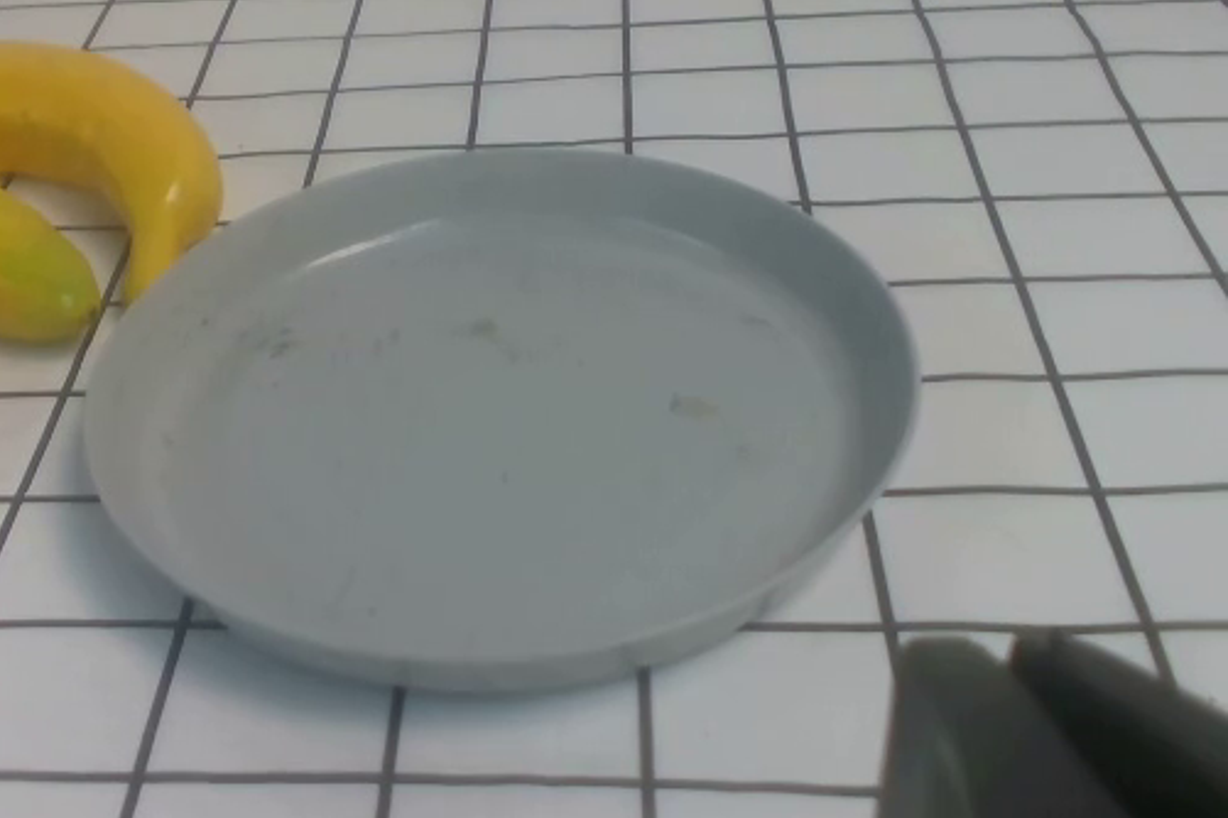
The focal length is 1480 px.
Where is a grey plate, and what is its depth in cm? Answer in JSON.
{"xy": [484, 420], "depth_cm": 35.4}
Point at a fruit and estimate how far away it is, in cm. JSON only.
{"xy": [55, 113], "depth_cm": 42.8}
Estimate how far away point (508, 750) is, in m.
0.283
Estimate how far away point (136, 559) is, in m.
0.331
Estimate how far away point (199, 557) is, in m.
0.327
